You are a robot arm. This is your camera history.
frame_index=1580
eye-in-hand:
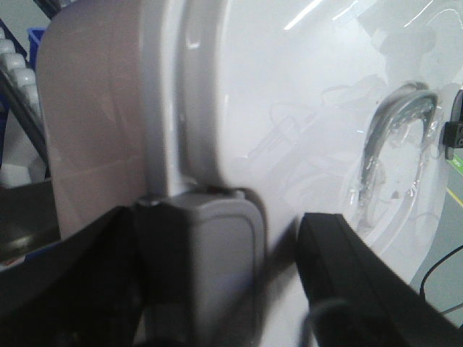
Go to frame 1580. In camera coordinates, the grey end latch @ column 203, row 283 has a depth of nine centimetres.
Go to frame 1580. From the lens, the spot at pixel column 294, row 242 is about twelve centimetres away.
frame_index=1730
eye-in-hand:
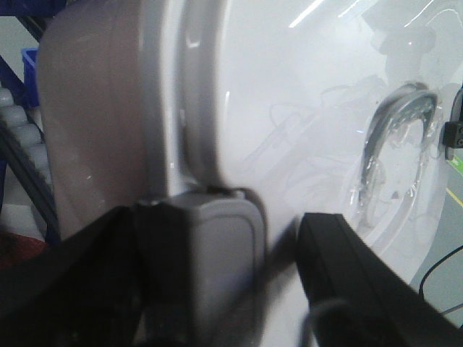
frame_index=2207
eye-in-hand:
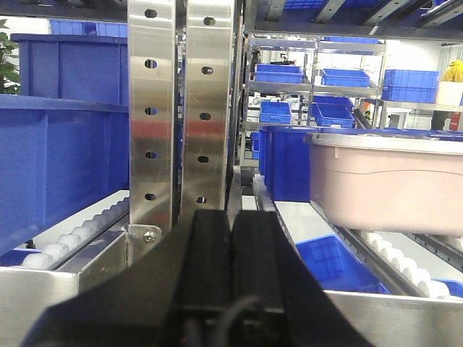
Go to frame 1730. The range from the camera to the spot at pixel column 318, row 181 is thirteen centimetres.
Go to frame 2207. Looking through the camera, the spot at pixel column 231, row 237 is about ten centimetres away.
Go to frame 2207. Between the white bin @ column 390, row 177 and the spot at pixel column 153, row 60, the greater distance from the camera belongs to the white bin @ column 390, row 177.
